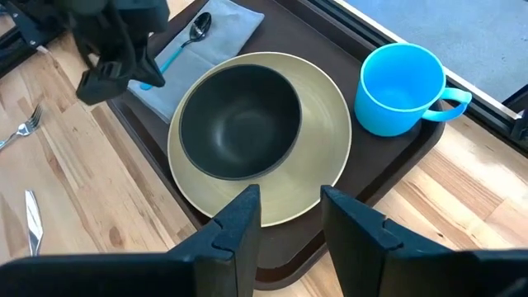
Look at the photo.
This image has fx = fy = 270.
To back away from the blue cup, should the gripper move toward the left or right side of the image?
Left.

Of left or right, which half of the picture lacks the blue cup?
Left.

